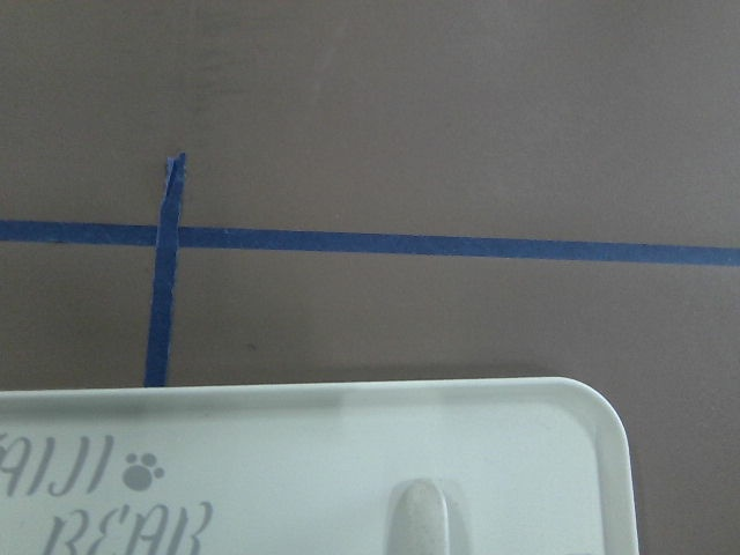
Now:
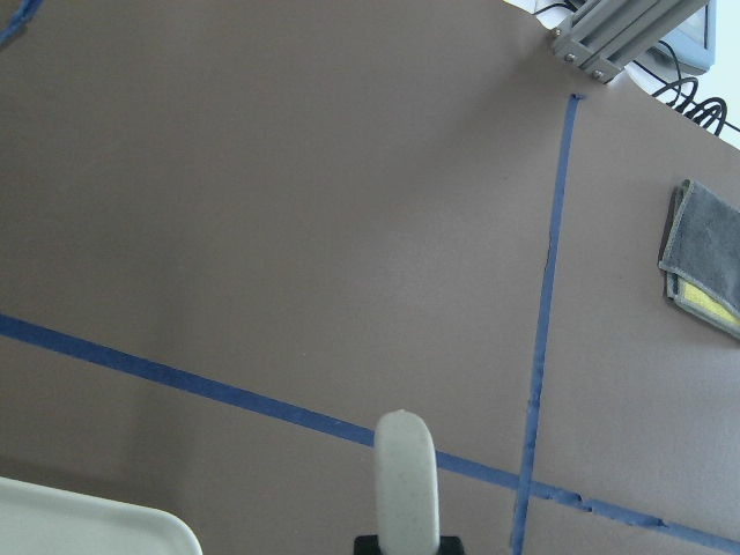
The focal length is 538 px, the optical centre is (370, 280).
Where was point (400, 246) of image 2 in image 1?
[675, 34]
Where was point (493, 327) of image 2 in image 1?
out of view
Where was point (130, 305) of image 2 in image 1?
[429, 186]
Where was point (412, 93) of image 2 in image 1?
out of view
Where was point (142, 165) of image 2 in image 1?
[379, 35]
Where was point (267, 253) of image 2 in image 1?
[539, 88]
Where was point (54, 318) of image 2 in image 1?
[367, 220]
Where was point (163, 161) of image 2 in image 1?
[397, 23]
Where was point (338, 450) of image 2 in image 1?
[692, 277]
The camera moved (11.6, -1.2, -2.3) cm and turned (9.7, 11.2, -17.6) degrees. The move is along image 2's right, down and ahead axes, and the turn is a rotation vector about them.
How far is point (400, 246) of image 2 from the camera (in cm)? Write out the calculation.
In image 1: (675, 34)
Lens distortion: small
With the camera's turn undone = (675, 34) rotated by (-9.7, -11.2, 17.6) degrees = (577, 226)
Disparity in x = 577 - 400 = 177 px
Pixels from centre = 577 - 370 = 207 px
Depth = (focal length * move right - pixels from centre * move ahead) / disparity = (538 * 11.6 - 207 * (-2.3)) / 177 = (6240.8 - (-476.1)) / 177 = 6716.9 / 177 = 37.9 cm
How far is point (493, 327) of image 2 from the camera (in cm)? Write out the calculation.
In image 1: out of view, so can't triangulate
Depth by eye: about 38.9 cm
